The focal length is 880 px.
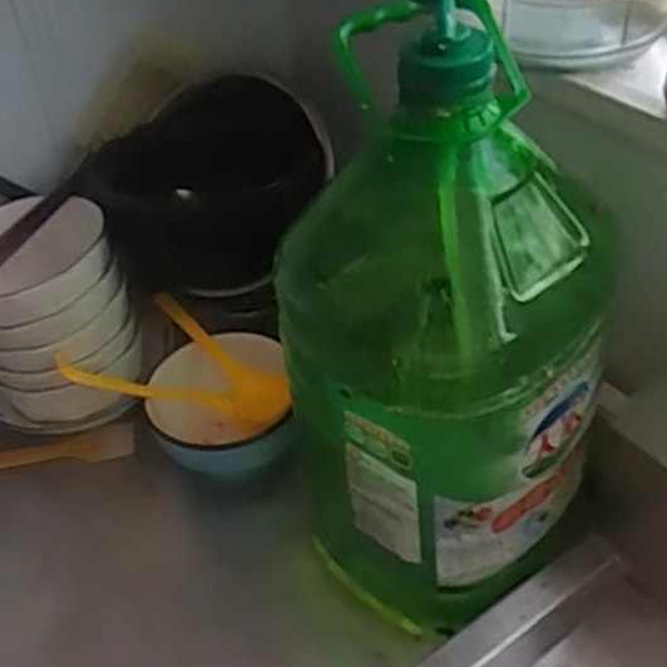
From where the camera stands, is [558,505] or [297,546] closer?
[558,505]

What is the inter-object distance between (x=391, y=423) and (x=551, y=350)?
9.8 centimetres

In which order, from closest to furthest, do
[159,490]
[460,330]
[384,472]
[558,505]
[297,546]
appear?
[460,330]
[384,472]
[558,505]
[297,546]
[159,490]

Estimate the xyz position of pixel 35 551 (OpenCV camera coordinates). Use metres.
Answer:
(-0.258, 0.189, 0.767)

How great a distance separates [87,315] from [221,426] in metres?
0.160

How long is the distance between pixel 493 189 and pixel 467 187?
0.014 meters

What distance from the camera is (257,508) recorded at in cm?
74.3

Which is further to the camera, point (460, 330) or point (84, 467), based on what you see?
point (84, 467)

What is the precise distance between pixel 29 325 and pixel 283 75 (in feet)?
1.285

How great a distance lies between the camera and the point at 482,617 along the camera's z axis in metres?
0.617

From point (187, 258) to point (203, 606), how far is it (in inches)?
11.93

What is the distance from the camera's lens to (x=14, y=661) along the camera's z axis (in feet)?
2.287

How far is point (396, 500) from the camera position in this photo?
1.828 ft

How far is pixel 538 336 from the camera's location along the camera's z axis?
19.23 inches

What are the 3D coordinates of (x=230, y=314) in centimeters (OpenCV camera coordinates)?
(-9.7, -1.8, 82.4)

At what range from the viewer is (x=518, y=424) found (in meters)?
0.516

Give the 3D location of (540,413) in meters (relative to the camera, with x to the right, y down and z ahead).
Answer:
(0.121, 0.046, 0.524)

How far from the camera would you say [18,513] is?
2.602ft

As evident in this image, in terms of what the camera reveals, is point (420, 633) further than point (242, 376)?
No

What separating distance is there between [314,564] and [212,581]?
0.085 meters

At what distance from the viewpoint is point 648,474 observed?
0.669 metres

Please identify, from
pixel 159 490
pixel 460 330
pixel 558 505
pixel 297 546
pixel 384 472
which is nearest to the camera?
pixel 460 330

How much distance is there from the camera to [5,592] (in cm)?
74.0
